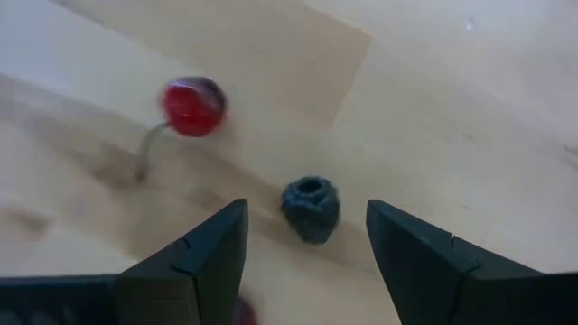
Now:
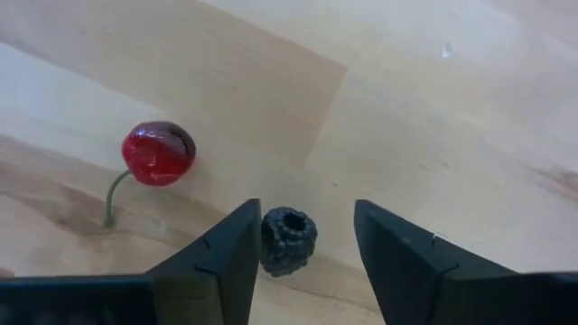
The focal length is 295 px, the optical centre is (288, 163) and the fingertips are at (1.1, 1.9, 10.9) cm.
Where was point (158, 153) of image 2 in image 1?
[193, 106]
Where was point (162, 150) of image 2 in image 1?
[198, 100]
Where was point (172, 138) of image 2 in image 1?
[207, 90]
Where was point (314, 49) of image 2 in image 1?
[342, 18]
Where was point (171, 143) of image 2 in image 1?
[206, 94]
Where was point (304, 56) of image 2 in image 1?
[333, 25]
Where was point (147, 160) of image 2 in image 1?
[183, 110]
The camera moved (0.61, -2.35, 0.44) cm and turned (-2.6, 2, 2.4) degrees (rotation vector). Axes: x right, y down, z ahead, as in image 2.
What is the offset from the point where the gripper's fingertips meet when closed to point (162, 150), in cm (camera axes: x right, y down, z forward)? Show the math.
Match in image 1: (198, 100)
Lens distortion: small
With the camera's turn undone = (198, 100) rotated by (2.6, -2, -2.4) degrees = (183, 89)
Shift in y = 89 − 150 = -61 px
Pixels from centre = 89 − 163 = -74 px
Depth = (focal length × move down − pixels from centre × move ahead) ÷ shift = (295 × (-2.35) − (-74) × 0.44) ÷ (-61) = (-693.25 − (-32.56)) ÷ (-61) = -660.69 ÷ (-61) = 10.8 cm
Right of the camera = (x − centre x) × depth ÷ focal length = (162 − 288) × 10.8 ÷ 295 = -4.6 cm
Down from the camera = (y − centre y) × depth ÷ focal length = (150 − 163) × 10.8 ÷ 295 = -0.5 cm
Offset = (right, down, depth) − fingertips = (-4.6, -0.5, 10.8) − (1.1, 1.9, 10.9) = (-5.7, -2.4, -0.1) cm
Would closing now pinch that exact spot? no
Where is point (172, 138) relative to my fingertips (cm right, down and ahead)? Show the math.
Match in image 1: (207, 90)
Lens distortion: small
With the camera's turn undone = (207, 90) rotated by (2.6, -2, -2.4) degrees = (191, 79)
Shift in y = 79 − 138 = -59 px
Pixels from centre = 79 − 163 = -84 px
Depth = (focal length × move down − pixels from centre × move ahead) ÷ shift = (295 × (-2.35) − (-84) × 0.44) ÷ (-59) = (-693.25 − (-36.96)) ÷ (-59) = -656.29 ÷ (-59) = 11.1 cm
Right of the camera = (x − centre x) × depth ÷ focal length = (172 − 288) × 11.1 ÷ 295 = -4.4 cm
Down from the camera = (y − centre y) × depth ÷ focal length = (138 − 163) × 11.1 ÷ 295 = -0.9 cm
Offset = (right, down, depth) − fingertips = (-4.4, -0.9, 11.1) − (1.1, 1.9, 10.9) = (-5.5, -2.8, 0.2) cm
Would closing now pinch that exact spot? no
